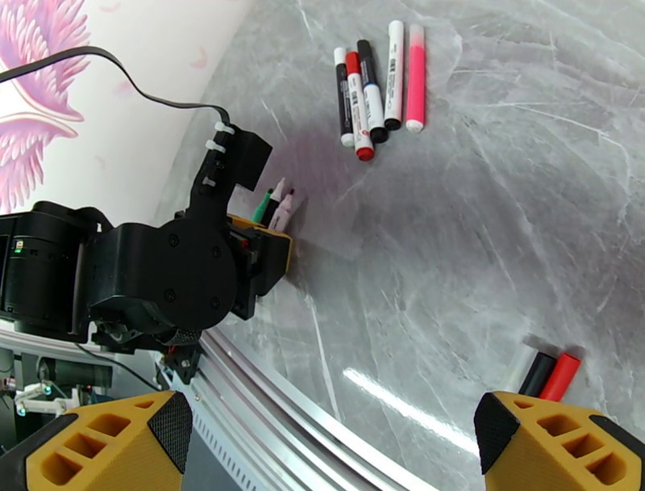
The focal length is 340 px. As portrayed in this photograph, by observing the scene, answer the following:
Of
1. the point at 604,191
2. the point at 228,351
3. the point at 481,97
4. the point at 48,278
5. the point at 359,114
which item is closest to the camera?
the point at 48,278

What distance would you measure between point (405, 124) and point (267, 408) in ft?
1.02

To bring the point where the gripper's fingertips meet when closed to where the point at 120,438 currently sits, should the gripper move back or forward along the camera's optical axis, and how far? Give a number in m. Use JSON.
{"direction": "back", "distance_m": 0.033}

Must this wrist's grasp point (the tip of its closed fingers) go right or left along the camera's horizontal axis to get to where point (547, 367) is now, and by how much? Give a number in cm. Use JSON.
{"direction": "right", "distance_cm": 13.2}

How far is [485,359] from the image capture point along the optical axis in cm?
20.7

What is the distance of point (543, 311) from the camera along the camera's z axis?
7.43 inches

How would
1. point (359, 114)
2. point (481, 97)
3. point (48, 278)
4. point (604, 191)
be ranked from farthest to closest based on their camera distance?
point (359, 114) → point (481, 97) → point (604, 191) → point (48, 278)

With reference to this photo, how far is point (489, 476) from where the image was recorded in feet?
0.24

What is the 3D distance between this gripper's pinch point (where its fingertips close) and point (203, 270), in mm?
108

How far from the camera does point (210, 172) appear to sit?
9.60 inches

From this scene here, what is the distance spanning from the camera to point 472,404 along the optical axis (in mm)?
204

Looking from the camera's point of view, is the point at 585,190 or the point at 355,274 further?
the point at 355,274

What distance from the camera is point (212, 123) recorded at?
55.5cm

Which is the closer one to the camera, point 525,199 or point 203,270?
point 203,270

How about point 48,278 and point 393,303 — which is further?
point 393,303

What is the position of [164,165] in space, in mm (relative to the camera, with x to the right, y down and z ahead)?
(-373, -181, 677)

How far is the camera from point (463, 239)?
238 mm

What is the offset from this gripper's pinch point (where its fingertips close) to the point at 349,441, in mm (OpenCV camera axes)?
(13, 118, 168)

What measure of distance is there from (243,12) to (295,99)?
1.629 feet

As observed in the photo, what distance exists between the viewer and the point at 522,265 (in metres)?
0.20

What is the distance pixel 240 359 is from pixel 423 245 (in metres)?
0.24

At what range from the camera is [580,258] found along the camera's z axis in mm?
178

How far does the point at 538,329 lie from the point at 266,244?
221mm

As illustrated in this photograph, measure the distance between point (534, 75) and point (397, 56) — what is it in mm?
139

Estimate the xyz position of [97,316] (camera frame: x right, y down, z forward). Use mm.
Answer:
(-130, 39, 151)

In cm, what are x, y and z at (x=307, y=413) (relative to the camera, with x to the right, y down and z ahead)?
(-2.3, 15.6, 29.3)

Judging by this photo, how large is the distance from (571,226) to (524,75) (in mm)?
134
